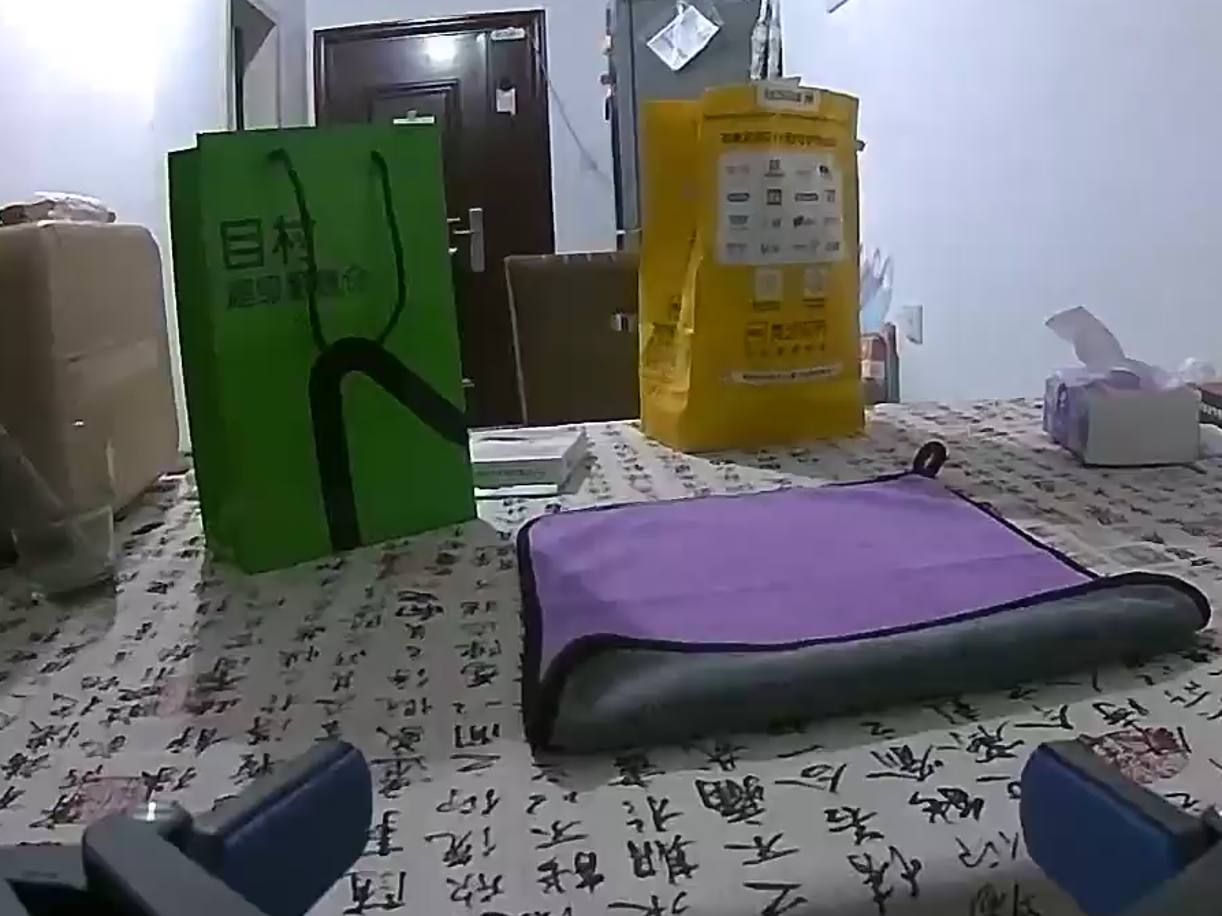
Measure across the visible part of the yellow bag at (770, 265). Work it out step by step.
Real size: about 19.5 cm
Edges: (640, 268), (857, 263)
Size in pixels = sqrt((857 - 640)^2 + (268 - 263)^2) = 217 px
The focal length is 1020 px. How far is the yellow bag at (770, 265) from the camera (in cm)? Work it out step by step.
Depth = focal length * real size / size in pixels = 1020 * 19.5 / 217 = 91.7 cm
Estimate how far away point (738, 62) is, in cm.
332.8
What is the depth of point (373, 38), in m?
4.623
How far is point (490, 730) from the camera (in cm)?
38.9
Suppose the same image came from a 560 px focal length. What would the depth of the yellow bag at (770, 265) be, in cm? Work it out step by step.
Depth = focal length * real size / size in pixels = 560 * 19.5 / 217 = 50.3 cm
